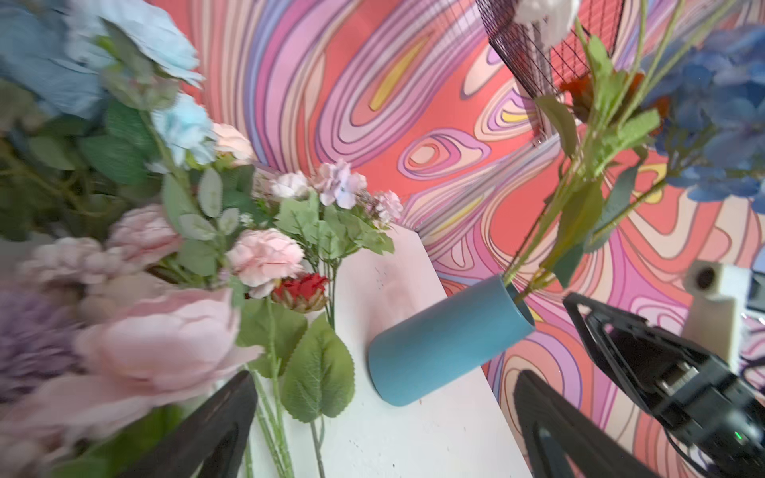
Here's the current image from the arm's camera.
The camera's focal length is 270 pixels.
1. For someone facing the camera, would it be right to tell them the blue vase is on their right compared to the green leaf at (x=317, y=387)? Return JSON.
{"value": "no"}
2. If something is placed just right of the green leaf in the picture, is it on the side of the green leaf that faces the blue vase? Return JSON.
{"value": "yes"}
